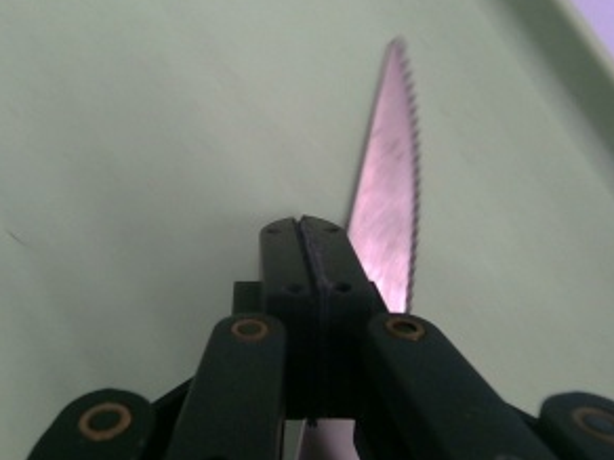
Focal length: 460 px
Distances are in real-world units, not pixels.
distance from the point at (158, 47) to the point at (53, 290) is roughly 70 mm
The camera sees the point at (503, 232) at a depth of 114 mm.
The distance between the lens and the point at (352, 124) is 116 mm.
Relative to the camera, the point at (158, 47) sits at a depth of 117 mm.
